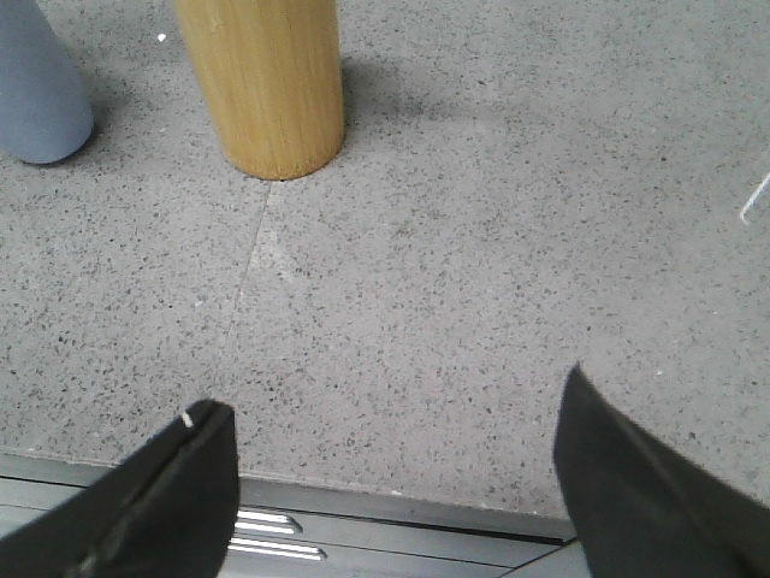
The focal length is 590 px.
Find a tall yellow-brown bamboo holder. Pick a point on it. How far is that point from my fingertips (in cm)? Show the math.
Where the fingertips would meet: pixel (396, 437), depth ~ 11.7 cm
Tall yellow-brown bamboo holder: pixel (262, 54), depth ~ 28.2 cm
Forward = object depth - fingertip depth = 28.2 - 11.7 = 16.5 cm
Right of the fingertips ~ -5.9 cm
Down from the fingertips ~ -13.6 cm
Straight-line distance = sqrt(forward**2 + right**2 + down**2) = sqrt(16.5**2 + (-5.9)**2 + (-13.6)**2) = 22.2 cm
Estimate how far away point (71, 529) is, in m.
0.072
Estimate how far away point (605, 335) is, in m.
0.307
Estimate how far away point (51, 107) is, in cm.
34.5
